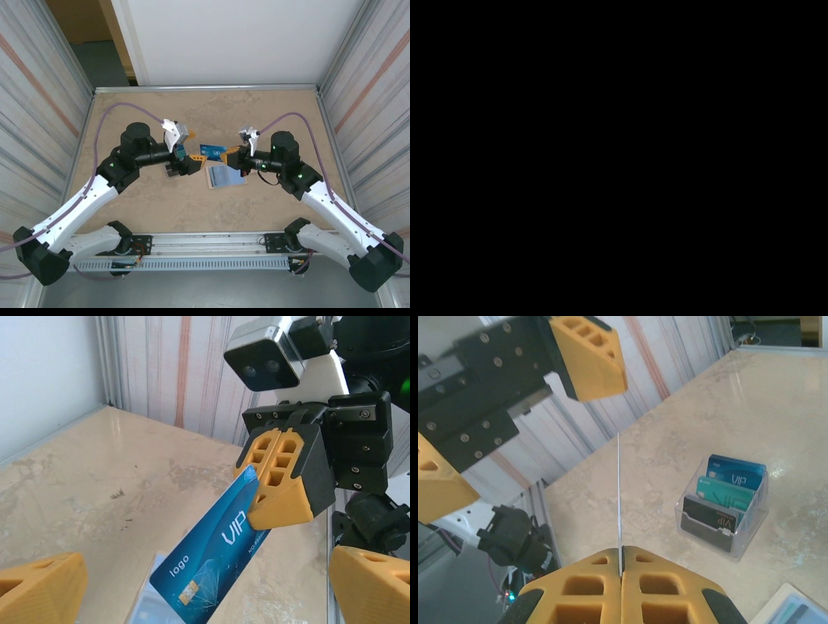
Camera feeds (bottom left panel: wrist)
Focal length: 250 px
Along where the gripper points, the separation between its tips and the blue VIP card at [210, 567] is 29 millimetres.
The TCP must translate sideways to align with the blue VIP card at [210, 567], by 4 millimetres to the right.
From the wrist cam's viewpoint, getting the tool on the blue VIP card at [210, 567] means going down.
